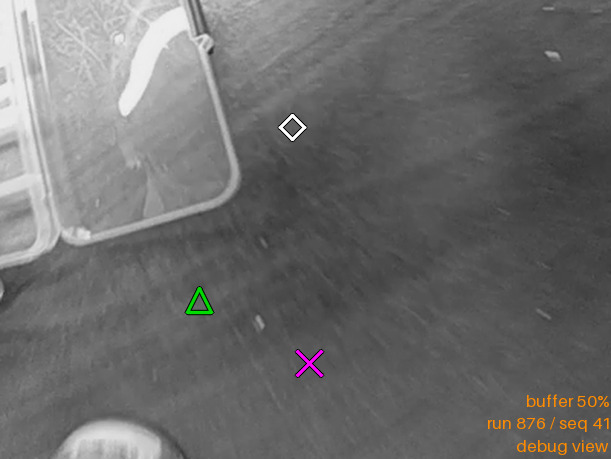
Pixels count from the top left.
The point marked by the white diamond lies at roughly 181 mm from the camera.
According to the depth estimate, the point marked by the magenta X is 183 mm from the camera.
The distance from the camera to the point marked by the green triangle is 178 mm.
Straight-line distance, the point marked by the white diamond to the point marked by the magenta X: 85 mm.
